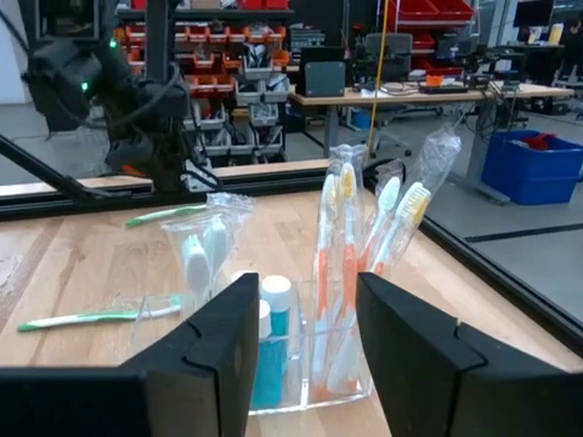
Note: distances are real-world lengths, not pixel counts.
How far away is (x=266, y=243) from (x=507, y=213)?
2666 mm

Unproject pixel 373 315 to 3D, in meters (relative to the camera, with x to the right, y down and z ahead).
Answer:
(0.019, 0.023, 0.093)

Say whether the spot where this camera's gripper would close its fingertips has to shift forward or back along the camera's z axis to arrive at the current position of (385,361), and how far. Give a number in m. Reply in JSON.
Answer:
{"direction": "back", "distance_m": 0.023}

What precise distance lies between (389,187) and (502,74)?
124.64 inches

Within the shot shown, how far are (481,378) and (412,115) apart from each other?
524.1 cm

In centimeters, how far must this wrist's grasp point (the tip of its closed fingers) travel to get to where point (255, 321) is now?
2.2

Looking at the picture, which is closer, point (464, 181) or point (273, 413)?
point (273, 413)

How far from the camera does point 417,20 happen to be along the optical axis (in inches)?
175.35

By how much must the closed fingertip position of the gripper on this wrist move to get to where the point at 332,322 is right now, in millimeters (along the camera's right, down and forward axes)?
(28, 65, 210)

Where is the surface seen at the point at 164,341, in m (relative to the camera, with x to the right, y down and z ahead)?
(-0.022, 0.021, 0.065)

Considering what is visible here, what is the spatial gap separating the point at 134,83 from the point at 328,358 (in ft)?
1.304

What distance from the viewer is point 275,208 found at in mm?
667

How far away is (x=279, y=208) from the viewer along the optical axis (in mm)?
667

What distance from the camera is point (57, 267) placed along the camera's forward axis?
48.7 cm

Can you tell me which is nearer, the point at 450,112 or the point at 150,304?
the point at 150,304

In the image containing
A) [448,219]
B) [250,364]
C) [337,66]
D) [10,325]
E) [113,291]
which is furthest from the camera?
[448,219]

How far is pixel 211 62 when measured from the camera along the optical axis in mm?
2203

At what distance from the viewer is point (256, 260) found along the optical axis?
1.693 feet

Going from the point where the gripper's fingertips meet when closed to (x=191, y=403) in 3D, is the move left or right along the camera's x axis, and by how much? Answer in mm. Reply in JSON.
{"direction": "left", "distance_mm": 17}

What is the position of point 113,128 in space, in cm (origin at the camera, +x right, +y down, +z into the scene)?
(-21.7, -11.0, 46.8)

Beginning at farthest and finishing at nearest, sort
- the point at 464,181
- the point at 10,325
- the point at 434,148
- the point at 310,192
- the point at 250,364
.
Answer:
the point at 464,181
the point at 310,192
the point at 10,325
the point at 434,148
the point at 250,364

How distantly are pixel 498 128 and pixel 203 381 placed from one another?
3.383 metres

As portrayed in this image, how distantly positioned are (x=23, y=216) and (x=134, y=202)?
6.86 inches

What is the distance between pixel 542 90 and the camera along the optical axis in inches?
107.67

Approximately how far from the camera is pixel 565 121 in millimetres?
3767

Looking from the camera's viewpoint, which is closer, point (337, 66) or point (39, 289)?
point (39, 289)

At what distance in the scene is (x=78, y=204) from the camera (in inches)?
24.83
